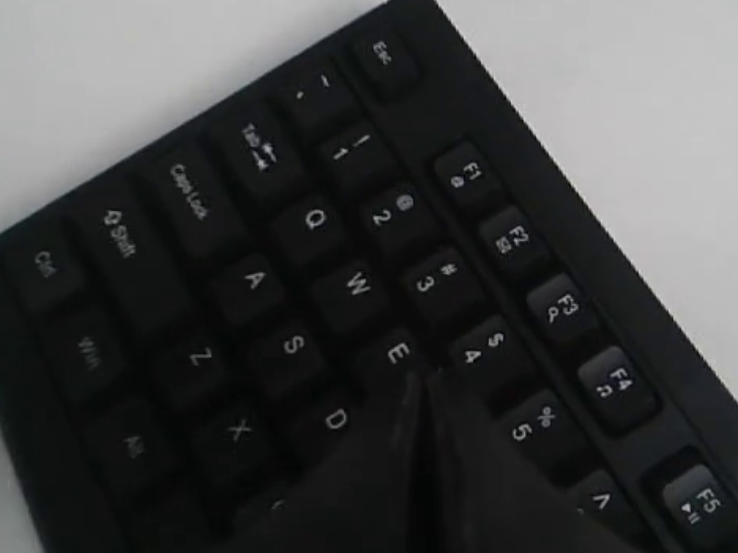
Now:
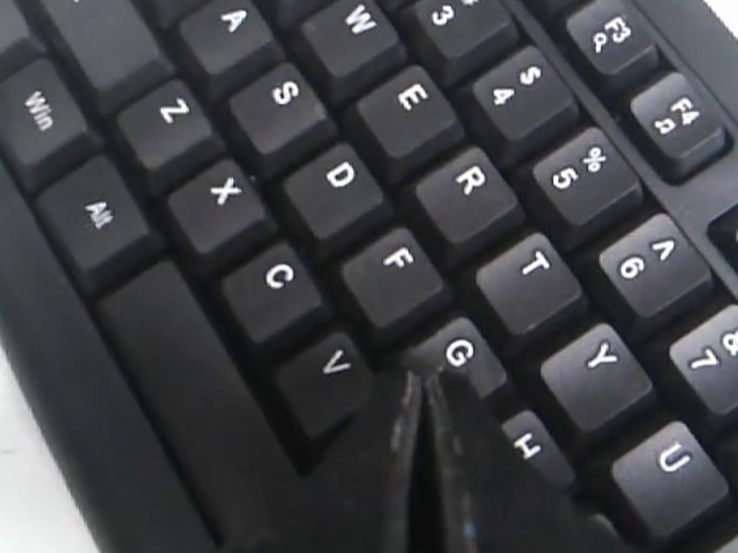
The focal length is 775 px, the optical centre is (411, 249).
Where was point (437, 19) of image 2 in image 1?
[421, 288]
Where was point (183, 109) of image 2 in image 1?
[208, 355]
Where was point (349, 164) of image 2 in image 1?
[343, 410]
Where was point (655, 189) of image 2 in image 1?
[597, 442]
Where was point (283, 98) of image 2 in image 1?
[291, 349]
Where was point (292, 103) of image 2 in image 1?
[298, 353]
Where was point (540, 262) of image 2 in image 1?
hidden
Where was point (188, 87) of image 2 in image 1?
[213, 337]
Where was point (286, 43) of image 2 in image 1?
[296, 302]
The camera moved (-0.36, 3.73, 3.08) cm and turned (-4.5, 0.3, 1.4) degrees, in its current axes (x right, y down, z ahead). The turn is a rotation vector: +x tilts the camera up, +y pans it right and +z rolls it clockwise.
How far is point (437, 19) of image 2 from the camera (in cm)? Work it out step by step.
Match in image 1: (421, 288)
Lens distortion: small
Without the rotation = (421, 288) rotated by (4.5, -0.3, -1.4) degrees = (417, 227)
Parallax in y = 227 - 19 = 208 px
Pixels from centre = 227 - 249 = -22 px
Depth = (focal length · move down - pixels from centre · move ahead) / parallax = (775 · 3.73 - (-22) · 3.08) / 208 = (2890.75 - (-67.76)) / 208 = 2958.51 / 208 = 14.2 cm
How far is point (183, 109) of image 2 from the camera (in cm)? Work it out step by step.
Match in image 1: (208, 355)
Lens distortion: small
Without the rotation = (208, 355) rotated by (4.5, -0.3, -1.4) degrees = (207, 299)
Parallax in y = 299 - 109 = 190 px
Pixels from centre = 299 - 249 = 50 px
Depth = (focal length · move down - pixels from centre · move ahead) / parallax = (775 · 3.73 - 50 · 3.08) / 190 = (2890.75 - 154) / 190 = 2736.75 / 190 = 14.4 cm
